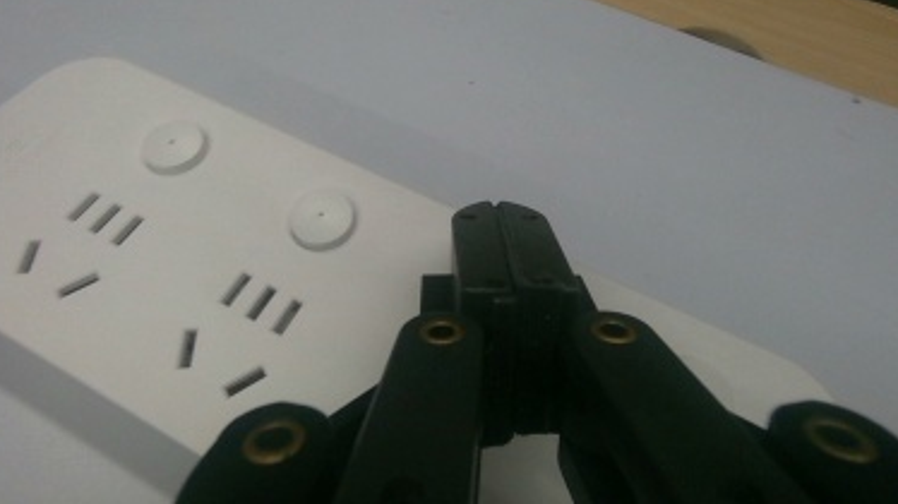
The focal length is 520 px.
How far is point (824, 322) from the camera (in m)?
0.14
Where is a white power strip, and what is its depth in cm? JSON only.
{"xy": [188, 258], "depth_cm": 10.8}
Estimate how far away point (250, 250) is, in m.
0.11
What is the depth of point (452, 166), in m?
0.16
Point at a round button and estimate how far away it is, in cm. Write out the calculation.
Pixel: (176, 145)
Endpoints: (142, 148), (207, 148)
Apparent size = 207 - 142 = 65 px
Actual size ≈ 1.5 cm
Distance = focal length · actual size / apparent size = 520 · 1.5 / 65 = 12.0 cm
